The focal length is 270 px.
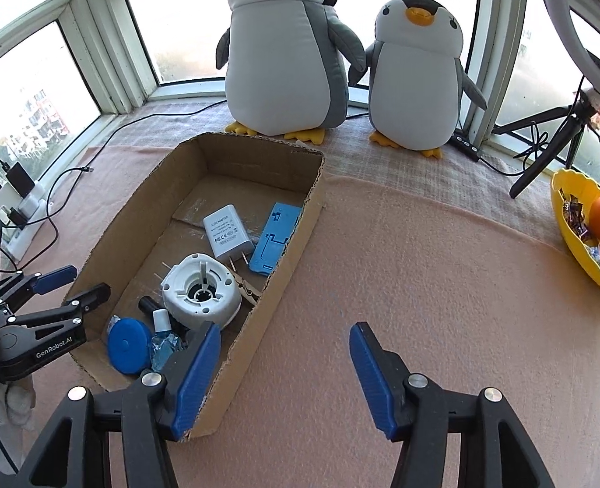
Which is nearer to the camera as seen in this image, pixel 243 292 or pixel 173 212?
pixel 243 292

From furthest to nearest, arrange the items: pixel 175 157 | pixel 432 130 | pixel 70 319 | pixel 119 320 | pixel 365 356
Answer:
pixel 432 130 > pixel 175 157 > pixel 119 320 > pixel 70 319 > pixel 365 356

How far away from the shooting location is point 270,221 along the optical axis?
263 mm

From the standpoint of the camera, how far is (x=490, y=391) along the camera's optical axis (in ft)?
0.203

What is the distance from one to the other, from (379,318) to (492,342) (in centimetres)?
12.0

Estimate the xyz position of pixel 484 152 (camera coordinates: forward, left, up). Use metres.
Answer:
(0.338, -0.292, 0.147)

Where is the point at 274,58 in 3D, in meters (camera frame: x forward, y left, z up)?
(0.272, 0.027, 0.225)

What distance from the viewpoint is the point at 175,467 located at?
0.497 feet

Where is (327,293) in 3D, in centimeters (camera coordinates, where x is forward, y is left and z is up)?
(23.5, -2.4, -4.3)

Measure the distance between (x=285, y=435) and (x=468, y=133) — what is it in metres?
0.463

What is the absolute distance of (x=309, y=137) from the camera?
0.351 meters

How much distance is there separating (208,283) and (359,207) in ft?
0.565

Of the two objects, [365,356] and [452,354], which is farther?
[452,354]

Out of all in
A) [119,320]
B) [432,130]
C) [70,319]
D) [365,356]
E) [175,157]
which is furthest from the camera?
[432,130]

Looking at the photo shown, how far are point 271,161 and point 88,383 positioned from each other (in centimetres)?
31.2

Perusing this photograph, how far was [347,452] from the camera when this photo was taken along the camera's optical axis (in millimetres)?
160

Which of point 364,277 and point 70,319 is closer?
point 70,319

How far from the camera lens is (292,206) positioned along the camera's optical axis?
0.887ft

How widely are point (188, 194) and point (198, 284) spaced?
0.482 ft

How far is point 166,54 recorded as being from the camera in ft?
1.413

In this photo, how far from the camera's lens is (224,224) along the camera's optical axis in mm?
244

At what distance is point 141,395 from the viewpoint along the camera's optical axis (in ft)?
0.198

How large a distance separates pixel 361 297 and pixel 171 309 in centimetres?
15.8
